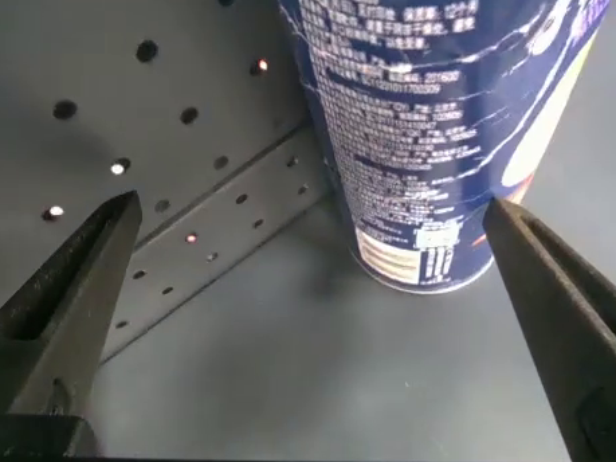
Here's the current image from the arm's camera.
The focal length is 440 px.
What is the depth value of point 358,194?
136mm
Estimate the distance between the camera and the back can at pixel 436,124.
100mm
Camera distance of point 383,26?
80mm
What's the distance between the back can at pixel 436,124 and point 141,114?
77mm
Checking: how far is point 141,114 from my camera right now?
119mm
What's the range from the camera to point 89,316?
90mm
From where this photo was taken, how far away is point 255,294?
197mm
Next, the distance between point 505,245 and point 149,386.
152mm
